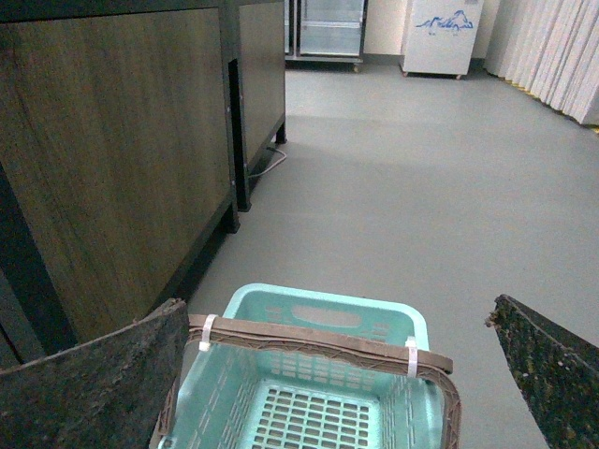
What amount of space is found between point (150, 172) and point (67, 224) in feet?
0.65

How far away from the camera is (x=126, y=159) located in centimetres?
53.4

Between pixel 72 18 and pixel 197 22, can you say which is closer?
pixel 72 18

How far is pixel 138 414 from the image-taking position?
7.9 centimetres

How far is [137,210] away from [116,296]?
5.18 inches

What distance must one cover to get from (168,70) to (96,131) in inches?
8.89

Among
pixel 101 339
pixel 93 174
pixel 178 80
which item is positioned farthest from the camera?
pixel 178 80

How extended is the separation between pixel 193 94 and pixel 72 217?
408 millimetres

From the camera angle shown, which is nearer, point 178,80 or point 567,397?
point 567,397

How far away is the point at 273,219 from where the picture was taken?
1089 millimetres

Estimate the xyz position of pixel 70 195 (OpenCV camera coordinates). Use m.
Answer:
(-0.263, -0.039, 0.427)

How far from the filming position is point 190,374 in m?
0.43

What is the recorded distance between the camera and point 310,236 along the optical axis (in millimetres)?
1017

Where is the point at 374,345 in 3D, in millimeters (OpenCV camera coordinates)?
(70, 107, 346)

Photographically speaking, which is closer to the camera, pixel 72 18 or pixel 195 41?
pixel 72 18

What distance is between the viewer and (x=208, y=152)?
85.1cm

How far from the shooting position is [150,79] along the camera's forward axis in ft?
1.91

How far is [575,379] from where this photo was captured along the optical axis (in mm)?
75

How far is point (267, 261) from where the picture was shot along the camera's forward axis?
36.44 inches

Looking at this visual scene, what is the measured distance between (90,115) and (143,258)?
0.773 ft

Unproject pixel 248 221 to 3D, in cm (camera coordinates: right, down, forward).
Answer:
(-14.6, -2.5, 107.9)

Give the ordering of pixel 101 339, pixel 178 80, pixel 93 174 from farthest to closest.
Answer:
1. pixel 178 80
2. pixel 93 174
3. pixel 101 339

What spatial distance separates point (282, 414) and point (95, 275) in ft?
1.17
